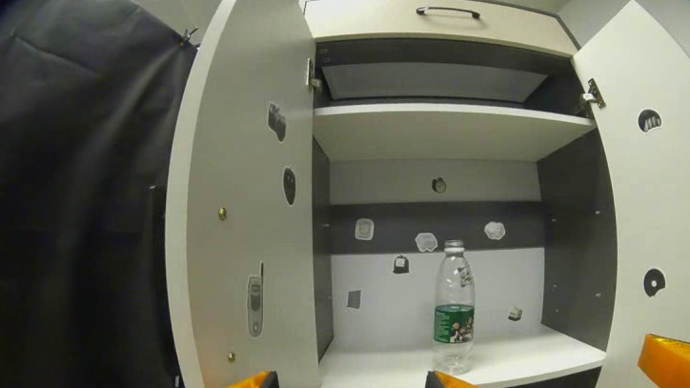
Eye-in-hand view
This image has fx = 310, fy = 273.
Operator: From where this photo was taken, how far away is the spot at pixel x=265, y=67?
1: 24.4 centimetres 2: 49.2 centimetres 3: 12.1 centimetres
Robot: 1: 24.4 centimetres
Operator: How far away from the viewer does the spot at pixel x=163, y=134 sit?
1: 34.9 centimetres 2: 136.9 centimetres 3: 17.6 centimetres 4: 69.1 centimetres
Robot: 4: 69.1 centimetres
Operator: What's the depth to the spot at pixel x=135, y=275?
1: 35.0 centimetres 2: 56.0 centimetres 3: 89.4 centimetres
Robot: 2: 56.0 centimetres
